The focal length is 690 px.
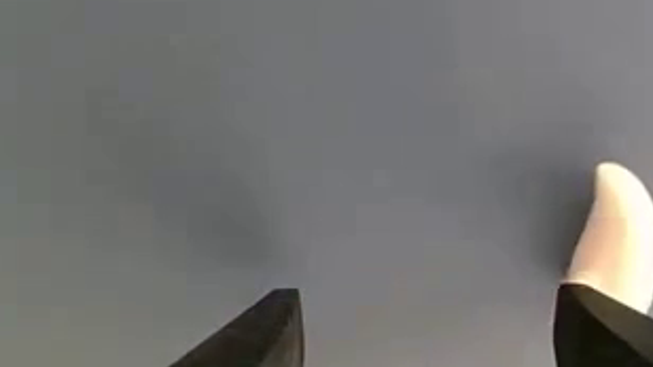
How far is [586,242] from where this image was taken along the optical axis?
11.8cm

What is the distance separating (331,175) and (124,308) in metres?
0.04

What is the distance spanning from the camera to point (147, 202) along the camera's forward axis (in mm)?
108

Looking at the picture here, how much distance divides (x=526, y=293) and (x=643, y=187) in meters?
0.03

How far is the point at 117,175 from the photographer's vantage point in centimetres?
10.5

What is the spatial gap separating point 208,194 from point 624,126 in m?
0.07

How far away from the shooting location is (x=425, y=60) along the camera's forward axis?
0.347 ft

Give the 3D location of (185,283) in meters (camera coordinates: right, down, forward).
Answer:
(-0.023, 0.017, 0.114)

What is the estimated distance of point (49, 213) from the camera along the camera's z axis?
106 mm

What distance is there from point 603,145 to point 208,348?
7.6cm

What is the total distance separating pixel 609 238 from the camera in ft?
0.38

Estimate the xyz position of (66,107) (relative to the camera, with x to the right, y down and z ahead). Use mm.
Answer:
(-37, -11, 100)

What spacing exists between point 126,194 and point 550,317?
0.08 metres

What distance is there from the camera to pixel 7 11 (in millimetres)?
94

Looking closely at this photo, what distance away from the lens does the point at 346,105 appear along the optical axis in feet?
0.35

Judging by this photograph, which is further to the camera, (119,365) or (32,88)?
(119,365)

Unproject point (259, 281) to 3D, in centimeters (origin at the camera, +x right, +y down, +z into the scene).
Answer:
(-1.1, 1.7, 11.6)

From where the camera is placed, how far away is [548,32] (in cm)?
10.7

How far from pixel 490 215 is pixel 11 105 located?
0.254 feet
